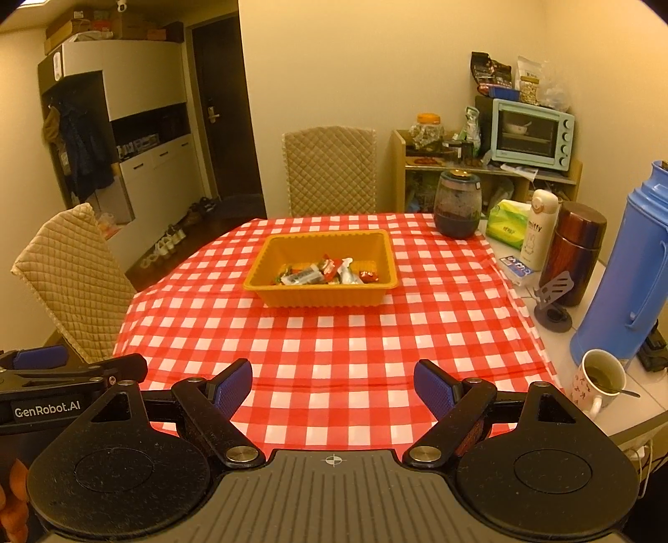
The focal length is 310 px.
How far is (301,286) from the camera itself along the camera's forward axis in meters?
0.52

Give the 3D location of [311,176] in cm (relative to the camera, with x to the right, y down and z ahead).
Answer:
(-10.2, -52.4, 138.4)

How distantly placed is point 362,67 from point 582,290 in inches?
54.49

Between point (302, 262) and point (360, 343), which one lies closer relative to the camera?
point (360, 343)

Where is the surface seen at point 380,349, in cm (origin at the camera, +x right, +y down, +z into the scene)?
(7.5, 9.6, 48.6)

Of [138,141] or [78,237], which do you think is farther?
[138,141]

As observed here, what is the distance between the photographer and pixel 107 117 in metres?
1.60

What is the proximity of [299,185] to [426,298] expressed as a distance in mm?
1026

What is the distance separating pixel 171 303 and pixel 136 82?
8.130 ft

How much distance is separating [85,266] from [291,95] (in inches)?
48.80

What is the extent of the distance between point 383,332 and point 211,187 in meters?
3.30

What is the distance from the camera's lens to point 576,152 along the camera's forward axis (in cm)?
103.9

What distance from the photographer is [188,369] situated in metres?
0.47

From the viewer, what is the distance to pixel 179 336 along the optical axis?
538mm

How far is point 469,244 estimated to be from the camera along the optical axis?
72.9cm

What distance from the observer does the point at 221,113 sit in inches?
110.43

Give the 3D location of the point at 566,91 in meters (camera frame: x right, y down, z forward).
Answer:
(1.096, -0.928, 0.930)

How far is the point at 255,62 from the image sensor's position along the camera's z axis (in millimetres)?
1265

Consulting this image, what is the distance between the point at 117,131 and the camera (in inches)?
72.63

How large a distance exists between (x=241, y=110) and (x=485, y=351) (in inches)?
127.83

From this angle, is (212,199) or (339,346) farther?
(212,199)

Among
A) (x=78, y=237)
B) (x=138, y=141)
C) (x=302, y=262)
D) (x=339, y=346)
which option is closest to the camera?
(x=339, y=346)

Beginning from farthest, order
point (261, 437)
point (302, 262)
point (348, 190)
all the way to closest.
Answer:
point (348, 190), point (302, 262), point (261, 437)
